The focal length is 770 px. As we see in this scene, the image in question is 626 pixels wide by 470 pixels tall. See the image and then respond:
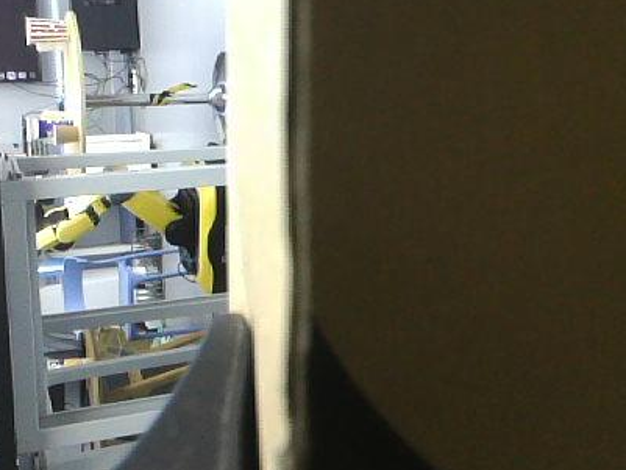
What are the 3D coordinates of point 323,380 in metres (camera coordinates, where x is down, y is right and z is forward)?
(0.017, 0.001, 0.095)

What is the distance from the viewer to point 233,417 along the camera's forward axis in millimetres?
88

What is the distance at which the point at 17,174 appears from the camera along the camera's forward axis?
1936 mm

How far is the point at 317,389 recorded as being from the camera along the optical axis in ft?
0.305

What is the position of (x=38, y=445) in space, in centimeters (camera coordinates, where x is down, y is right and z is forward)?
(53.9, -70.6, 200.2)

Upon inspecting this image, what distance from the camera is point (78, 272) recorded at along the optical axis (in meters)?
4.876

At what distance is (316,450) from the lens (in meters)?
0.081

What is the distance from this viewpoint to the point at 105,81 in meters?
5.273

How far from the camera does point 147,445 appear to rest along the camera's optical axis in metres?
0.082

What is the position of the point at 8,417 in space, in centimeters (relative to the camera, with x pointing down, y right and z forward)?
(45.7, -76.3, 194.4)

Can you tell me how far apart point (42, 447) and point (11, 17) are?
13.043 ft

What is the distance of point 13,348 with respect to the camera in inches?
76.73

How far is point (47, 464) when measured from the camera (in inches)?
84.24
